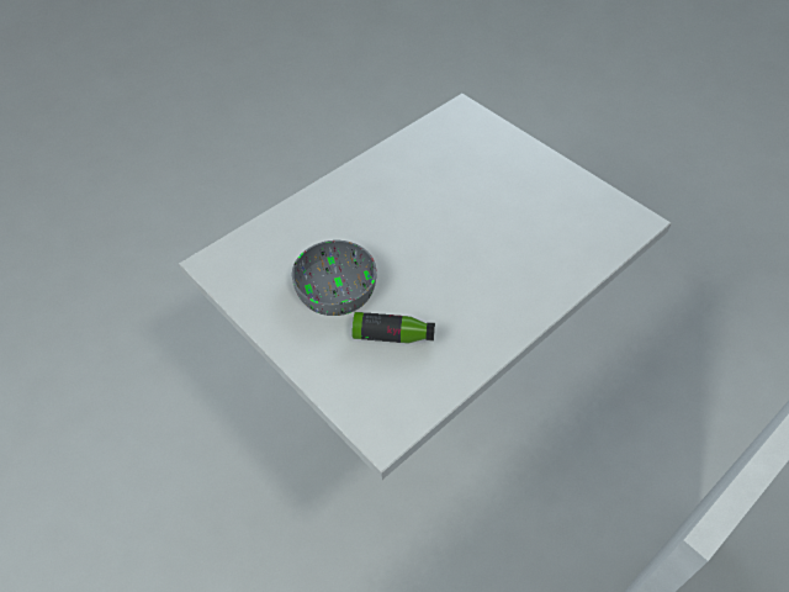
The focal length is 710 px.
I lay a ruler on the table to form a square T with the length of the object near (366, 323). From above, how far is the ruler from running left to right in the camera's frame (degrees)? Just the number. 84
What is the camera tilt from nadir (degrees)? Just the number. 38
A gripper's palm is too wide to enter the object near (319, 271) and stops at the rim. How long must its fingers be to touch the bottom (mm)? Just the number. 37
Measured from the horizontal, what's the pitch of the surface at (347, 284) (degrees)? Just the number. 0
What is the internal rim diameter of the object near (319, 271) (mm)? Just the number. 139
